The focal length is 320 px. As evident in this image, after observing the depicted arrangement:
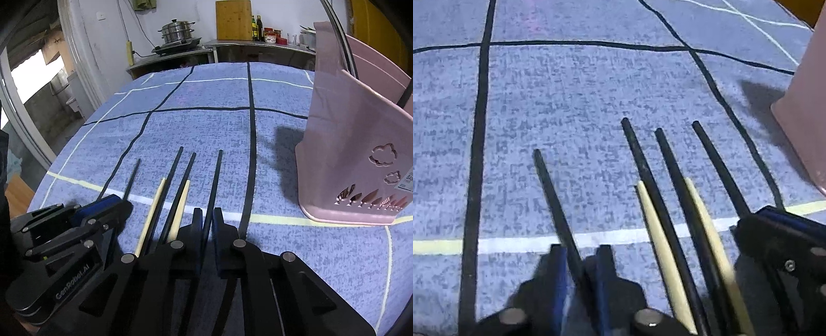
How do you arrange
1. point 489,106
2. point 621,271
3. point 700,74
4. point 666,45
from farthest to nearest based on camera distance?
point 666,45 > point 700,74 > point 489,106 > point 621,271

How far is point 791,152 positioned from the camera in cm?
20.1

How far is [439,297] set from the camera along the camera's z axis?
0.100 m

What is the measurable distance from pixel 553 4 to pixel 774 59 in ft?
0.782

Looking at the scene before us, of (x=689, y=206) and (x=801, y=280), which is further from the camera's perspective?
(x=689, y=206)

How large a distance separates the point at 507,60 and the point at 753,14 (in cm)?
38.7

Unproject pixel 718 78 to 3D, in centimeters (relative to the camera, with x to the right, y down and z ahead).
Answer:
(8.0, -7.1, 23.8)

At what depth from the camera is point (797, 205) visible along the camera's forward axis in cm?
17.0

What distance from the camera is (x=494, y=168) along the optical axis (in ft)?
0.473

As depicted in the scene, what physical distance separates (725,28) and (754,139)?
19.5cm

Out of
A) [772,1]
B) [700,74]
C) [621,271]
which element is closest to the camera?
[621,271]

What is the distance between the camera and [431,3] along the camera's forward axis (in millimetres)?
255

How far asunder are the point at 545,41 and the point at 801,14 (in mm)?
1785

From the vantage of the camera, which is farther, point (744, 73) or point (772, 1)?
point (772, 1)

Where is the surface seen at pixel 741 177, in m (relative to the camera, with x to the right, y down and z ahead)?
(0.070, 0.005, 0.175)

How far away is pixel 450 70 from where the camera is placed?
186 mm

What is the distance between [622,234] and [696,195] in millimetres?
44

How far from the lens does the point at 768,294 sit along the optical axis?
0.427 feet

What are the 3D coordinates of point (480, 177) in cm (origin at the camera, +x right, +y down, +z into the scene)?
(-6.4, 0.4, 13.9)

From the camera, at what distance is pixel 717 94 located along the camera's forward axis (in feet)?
0.735

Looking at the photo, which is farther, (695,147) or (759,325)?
(695,147)

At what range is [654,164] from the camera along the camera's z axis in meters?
0.167

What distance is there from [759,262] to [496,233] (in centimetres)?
12.3
